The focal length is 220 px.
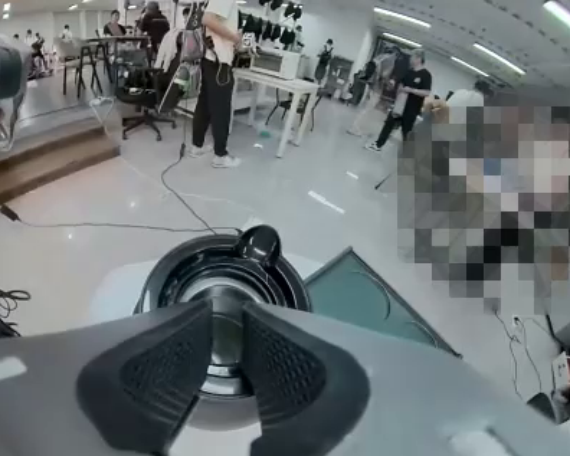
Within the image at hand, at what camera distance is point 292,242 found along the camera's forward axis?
4.867ft

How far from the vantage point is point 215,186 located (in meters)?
1.660

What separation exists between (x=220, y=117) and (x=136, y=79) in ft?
5.041

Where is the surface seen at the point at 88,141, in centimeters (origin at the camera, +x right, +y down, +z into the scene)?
(-187.8, -81.8, 145.3)

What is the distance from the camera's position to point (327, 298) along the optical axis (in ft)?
0.989

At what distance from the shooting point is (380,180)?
98.76 inches

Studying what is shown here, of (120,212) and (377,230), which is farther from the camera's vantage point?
(377,230)

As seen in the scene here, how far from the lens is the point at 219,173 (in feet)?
5.884

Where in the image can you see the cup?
(170, 266)

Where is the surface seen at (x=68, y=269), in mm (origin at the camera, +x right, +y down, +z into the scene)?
(-1186, 287, 848)

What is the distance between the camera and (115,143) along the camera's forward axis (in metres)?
1.578

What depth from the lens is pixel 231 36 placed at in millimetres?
1125

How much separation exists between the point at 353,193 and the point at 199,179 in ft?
4.751

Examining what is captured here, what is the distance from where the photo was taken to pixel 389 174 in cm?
257.5

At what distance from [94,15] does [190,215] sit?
5484 millimetres

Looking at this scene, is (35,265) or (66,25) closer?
(35,265)

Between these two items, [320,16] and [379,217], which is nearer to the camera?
[379,217]

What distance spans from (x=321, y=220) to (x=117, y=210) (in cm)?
151.8
